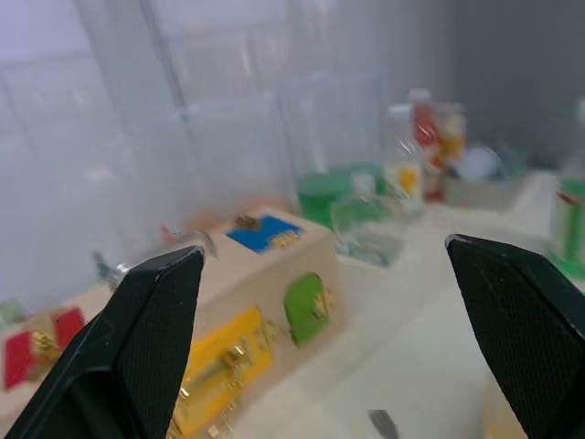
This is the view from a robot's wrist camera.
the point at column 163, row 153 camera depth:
438 mm
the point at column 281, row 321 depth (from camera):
355 mm
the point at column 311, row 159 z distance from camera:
545 mm
